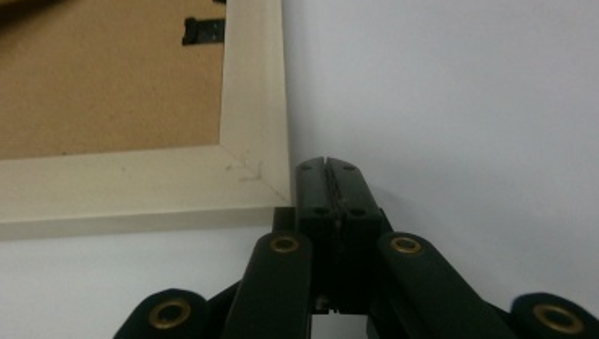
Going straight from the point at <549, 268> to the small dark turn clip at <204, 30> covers 0.163m.
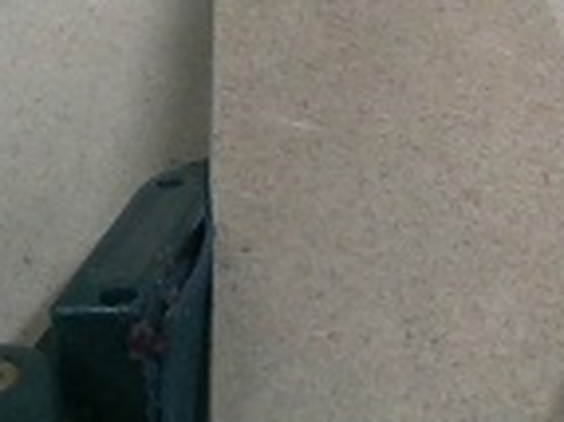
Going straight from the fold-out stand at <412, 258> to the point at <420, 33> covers 0.030m.
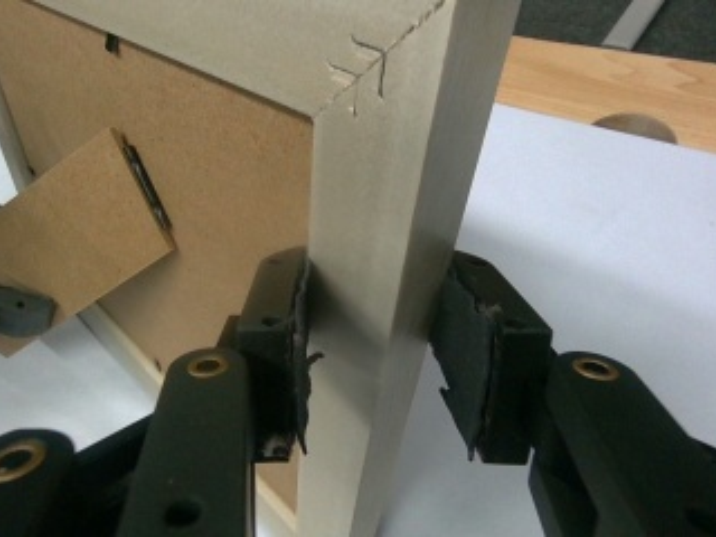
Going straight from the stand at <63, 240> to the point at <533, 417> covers 0.181m.
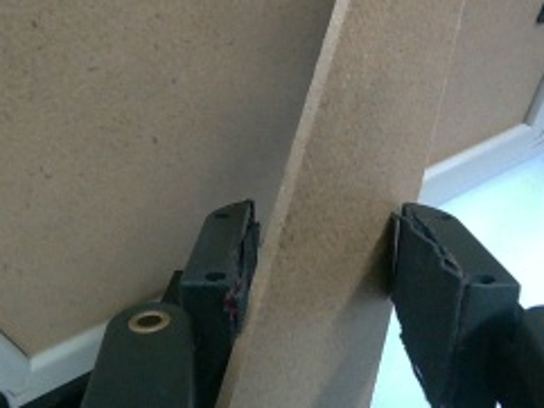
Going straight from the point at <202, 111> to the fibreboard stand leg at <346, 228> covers 0.067m.
